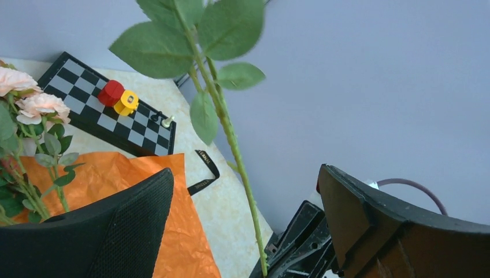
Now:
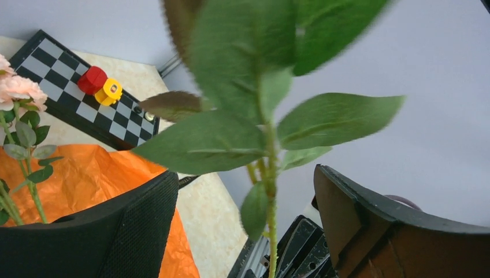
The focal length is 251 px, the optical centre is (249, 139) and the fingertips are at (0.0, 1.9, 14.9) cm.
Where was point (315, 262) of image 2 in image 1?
[317, 242]
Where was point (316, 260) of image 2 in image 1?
[319, 240]
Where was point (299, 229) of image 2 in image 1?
[302, 212]
